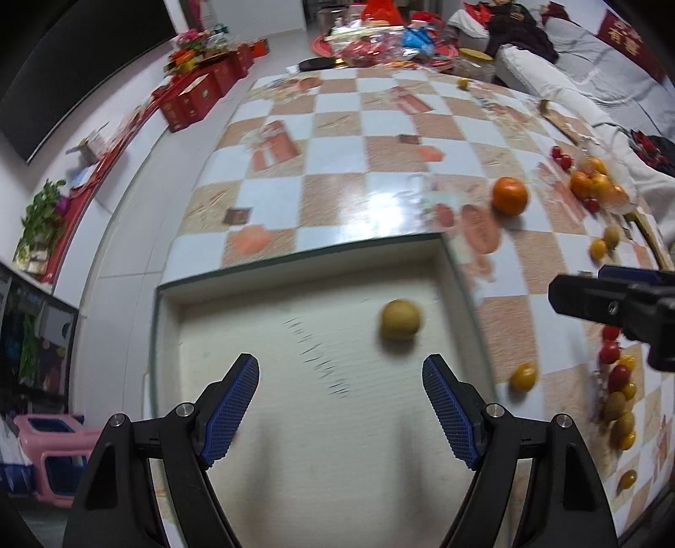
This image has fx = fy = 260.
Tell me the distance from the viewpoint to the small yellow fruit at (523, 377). 135 mm
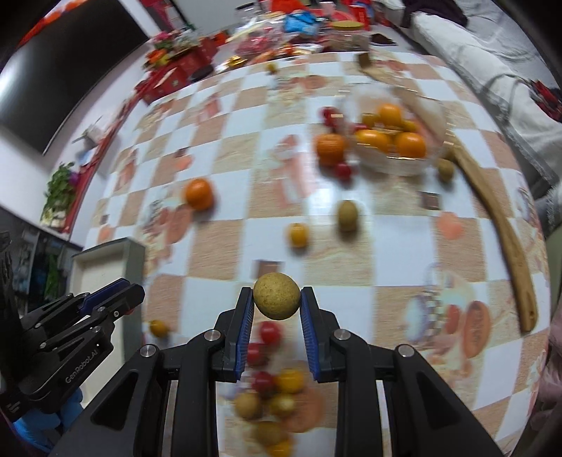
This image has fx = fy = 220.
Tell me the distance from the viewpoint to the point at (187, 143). 312 mm
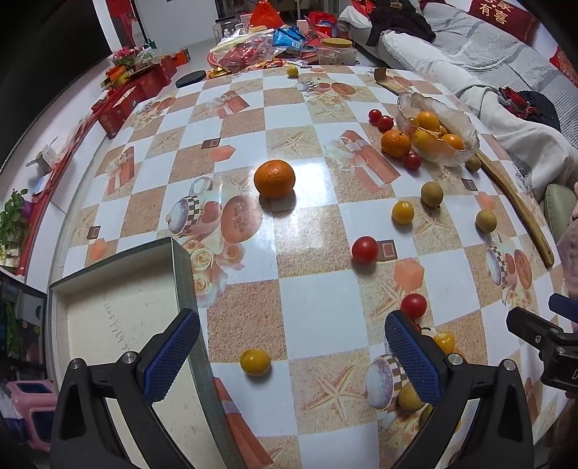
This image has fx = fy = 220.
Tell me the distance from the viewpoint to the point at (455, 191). 212 mm
